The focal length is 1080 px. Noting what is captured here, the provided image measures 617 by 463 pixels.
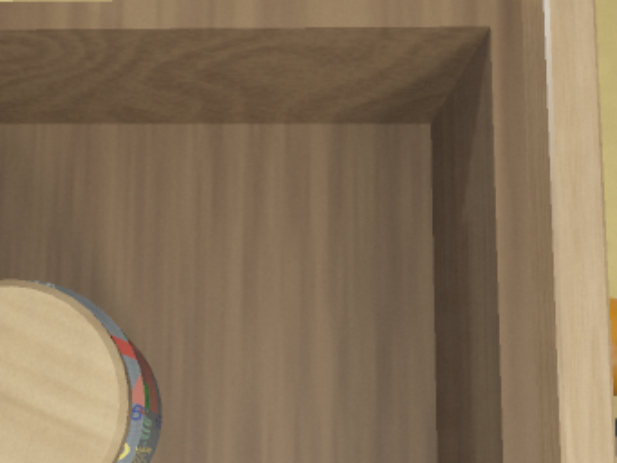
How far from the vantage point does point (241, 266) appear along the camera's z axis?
0.360 m

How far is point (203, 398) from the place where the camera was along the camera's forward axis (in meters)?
0.351

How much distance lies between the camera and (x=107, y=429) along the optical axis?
0.252m

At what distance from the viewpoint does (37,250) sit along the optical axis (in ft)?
1.170

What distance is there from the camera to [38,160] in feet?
1.190

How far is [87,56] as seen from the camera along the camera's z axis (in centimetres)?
30.5
